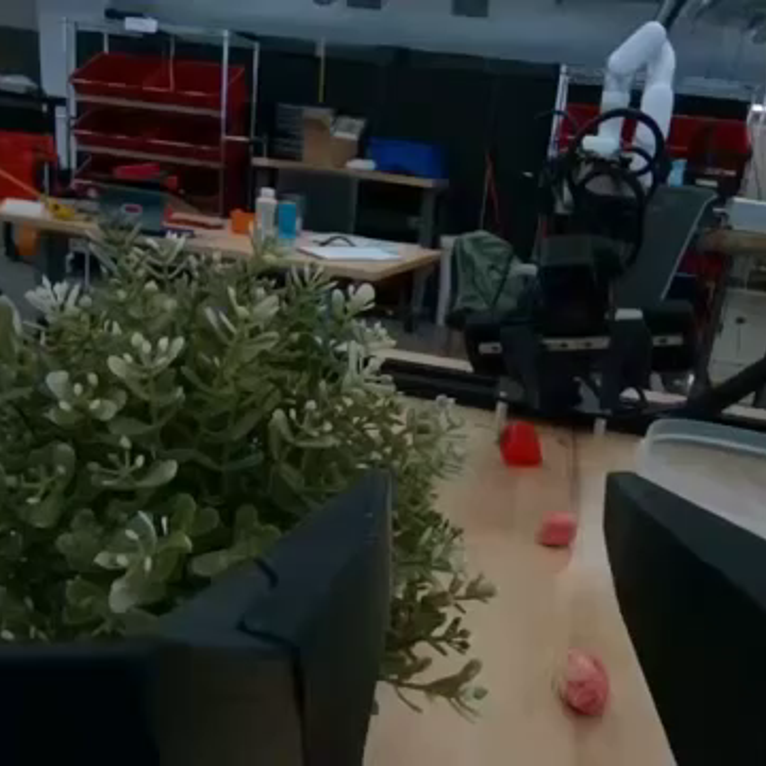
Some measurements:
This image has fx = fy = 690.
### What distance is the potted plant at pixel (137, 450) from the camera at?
About 179 mm

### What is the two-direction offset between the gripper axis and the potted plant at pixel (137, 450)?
89 mm to the left; 21 mm down

